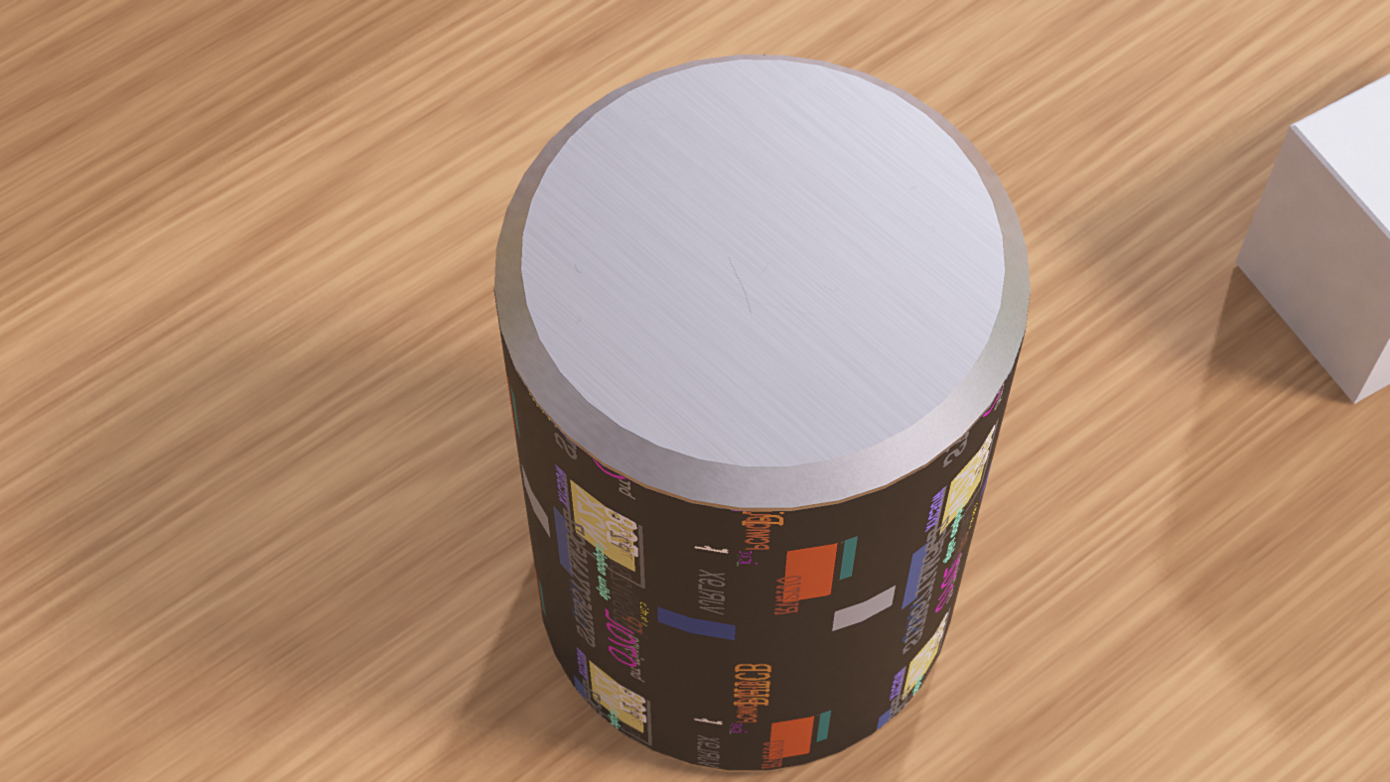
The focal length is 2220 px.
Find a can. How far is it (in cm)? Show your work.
Pixel: (756, 398)
Edge pixels: (518, 447), (1014, 374)
Apparent size = √((1014 − 518)² + (447 − 374)²) = 501 px
Actual size ≈ 7.2 cm
Distance from the camera = focal length × actual size ÷ apparent size = 2220 × 7.2 ÷ 501 = 31.9 cm
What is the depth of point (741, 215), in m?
0.306
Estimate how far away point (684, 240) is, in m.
0.304
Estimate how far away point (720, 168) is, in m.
0.310
